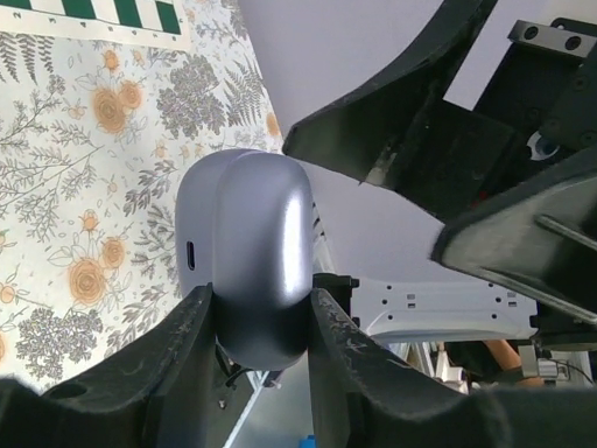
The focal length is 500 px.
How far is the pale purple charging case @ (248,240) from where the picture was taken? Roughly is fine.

126 mm.

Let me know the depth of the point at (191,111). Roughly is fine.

620 mm.

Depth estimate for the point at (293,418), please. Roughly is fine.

730 mm.

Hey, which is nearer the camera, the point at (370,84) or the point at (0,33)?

The point at (370,84).

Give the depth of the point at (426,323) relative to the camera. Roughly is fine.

558 mm.

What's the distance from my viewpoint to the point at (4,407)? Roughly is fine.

37 mm.

